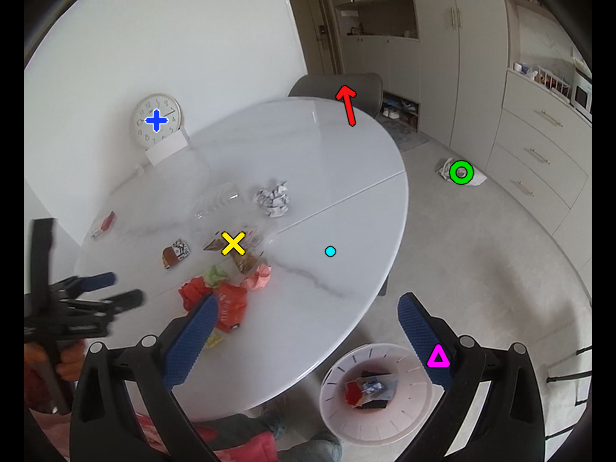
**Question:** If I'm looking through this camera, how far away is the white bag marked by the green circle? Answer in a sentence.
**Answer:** It's about 129.0cm away.

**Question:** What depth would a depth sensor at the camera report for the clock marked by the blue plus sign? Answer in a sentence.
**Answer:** That's 66.2cm.

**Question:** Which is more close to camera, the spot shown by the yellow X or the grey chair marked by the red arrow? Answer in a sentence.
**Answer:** The spot shown by the yellow X is closer to the camera.

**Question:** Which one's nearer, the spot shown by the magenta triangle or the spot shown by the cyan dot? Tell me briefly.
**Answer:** Closer: the spot shown by the magenta triangle

